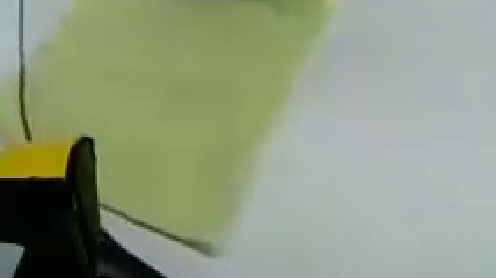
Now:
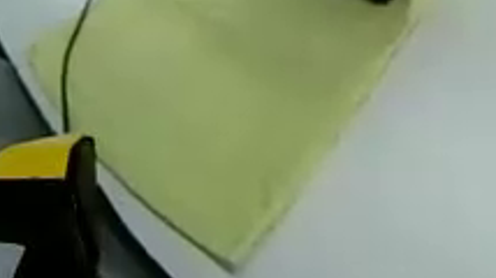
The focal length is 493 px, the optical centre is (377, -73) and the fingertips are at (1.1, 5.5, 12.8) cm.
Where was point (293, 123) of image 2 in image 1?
[238, 120]
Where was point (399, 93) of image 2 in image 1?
[322, 77]
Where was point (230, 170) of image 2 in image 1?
[189, 168]
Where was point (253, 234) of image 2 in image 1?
[223, 219]
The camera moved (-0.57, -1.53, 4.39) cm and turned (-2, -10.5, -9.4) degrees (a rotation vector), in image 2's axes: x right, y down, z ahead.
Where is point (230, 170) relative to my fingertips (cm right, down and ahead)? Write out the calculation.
Same point in image 1: (189, 168)
Lens distortion: large, but it mostly cancels out here
Without the rotation = (189, 168) rotated by (2, 10.5, 9.4) degrees = (256, 110)
Disparity in y = 110 - 170 = -60 px
Pixels from centre = 110 - (-73) = 183 px
Depth = (focal length * move down - pixels from centre * move ahead) / disparity = (493 * (-1.53) - 183 * 4.39) / (-60) = (-754.29 - 803.37) / (-60) = -1557.66 / (-60) = 26.0 cm
Right of the camera ~ -8.8 cm
Down from the camera ~ 14.6 cm
From the fingertips = (right, down, depth) - fingertips = (-8.8, 14.6, 26.0) - (1.1, 5.5, 12.8) = (-9.9, 9.1, 13.2) cm
Between the fingers? no
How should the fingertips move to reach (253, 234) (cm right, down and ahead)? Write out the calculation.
Same point in image 1: (223, 219)
Lens distortion: too large to triangulate
Depth by eye ~ 22.6 cm
Right of the camera ~ -6.8 cm
Down from the camera ~ 16.9 cm
From the fingertips = (right, down, depth) - fingertips = (-6.8, 16.9, 22.6) - (1.1, 5.5, 12.8) = (-7.9, 11.4, 9.8) cm
Between the fingers? no
